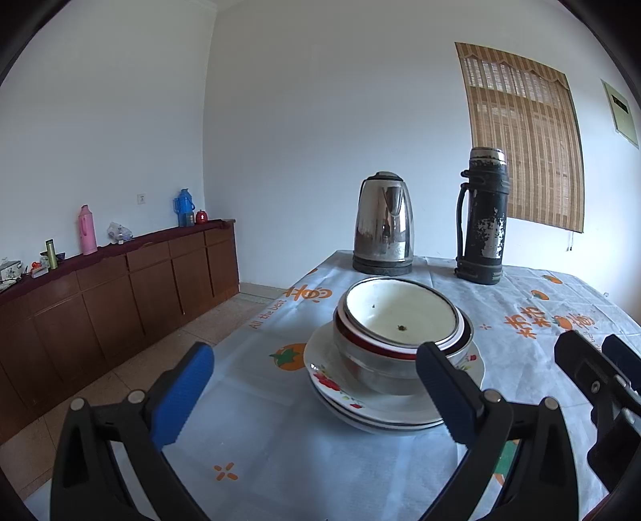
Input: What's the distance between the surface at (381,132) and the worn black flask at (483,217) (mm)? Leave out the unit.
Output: 1484
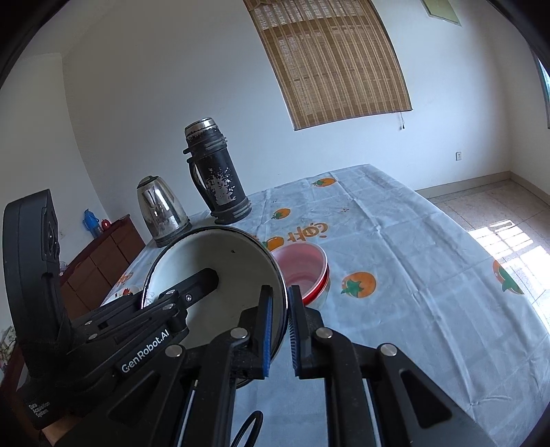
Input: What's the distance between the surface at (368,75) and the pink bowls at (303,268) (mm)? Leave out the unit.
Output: 1966
